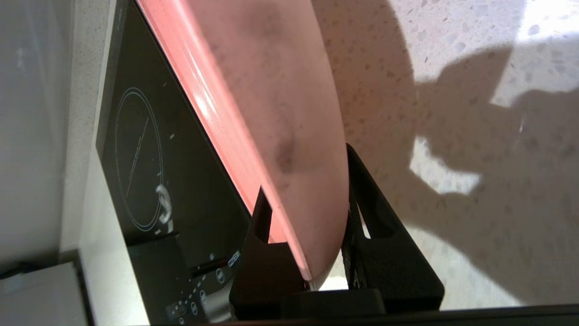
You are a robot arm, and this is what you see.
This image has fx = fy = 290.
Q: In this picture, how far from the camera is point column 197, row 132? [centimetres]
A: Approximately 26.0 centimetres.
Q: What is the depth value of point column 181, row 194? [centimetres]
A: Somewhere near 28.9 centimetres.
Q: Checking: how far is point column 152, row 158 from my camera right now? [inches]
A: Close to 13.2 inches.
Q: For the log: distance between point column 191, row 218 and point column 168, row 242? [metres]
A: Best guess: 0.067 metres.
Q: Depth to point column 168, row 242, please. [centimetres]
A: Roughly 32.1 centimetres.
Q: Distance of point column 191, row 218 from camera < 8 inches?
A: no
